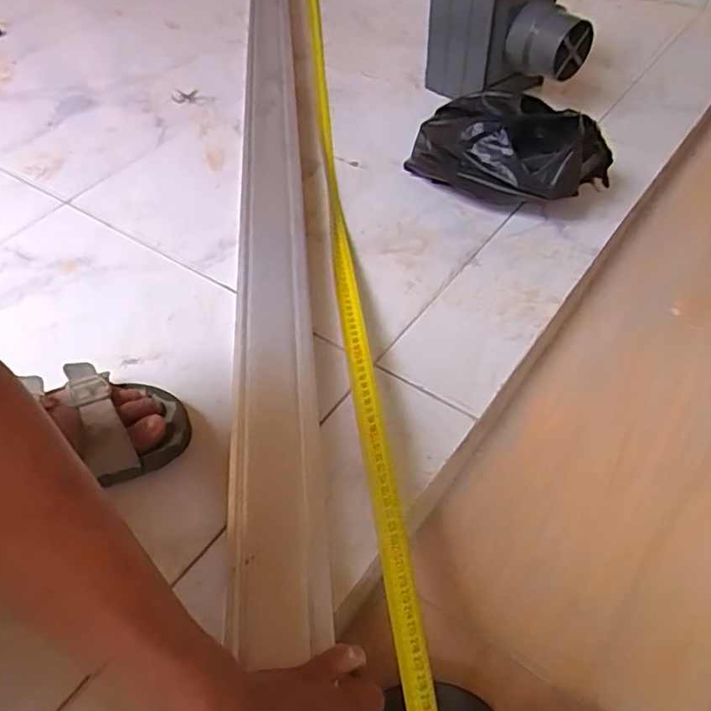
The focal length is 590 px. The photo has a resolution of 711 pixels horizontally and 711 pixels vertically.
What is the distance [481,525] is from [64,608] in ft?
1.105

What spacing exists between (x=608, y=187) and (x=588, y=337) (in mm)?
191

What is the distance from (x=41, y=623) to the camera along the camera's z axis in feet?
0.793

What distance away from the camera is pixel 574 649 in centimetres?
42.5

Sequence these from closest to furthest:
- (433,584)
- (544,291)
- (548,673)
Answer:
(548,673), (433,584), (544,291)

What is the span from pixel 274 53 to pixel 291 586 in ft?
2.830

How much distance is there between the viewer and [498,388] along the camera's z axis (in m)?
0.532

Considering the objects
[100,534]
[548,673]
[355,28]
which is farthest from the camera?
[355,28]

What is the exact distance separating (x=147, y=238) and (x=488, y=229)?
40.6 cm

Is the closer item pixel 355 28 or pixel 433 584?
pixel 433 584

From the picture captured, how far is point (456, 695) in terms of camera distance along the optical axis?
0.392m

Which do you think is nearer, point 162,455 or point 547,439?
point 162,455

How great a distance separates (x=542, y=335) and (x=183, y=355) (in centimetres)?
35.5

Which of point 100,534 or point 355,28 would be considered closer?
point 100,534

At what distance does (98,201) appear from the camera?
2.497ft

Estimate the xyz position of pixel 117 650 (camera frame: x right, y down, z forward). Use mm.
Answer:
(-103, 128, 246)

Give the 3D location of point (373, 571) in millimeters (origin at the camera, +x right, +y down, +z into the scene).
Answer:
(13, 162, 437)

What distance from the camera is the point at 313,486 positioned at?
0.461 metres

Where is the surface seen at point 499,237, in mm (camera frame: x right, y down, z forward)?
(161, -132, 671)

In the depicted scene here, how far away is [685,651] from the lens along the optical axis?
16.46 inches

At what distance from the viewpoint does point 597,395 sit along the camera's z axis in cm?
55.4

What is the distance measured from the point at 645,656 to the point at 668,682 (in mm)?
19

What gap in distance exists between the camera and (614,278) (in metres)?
0.660
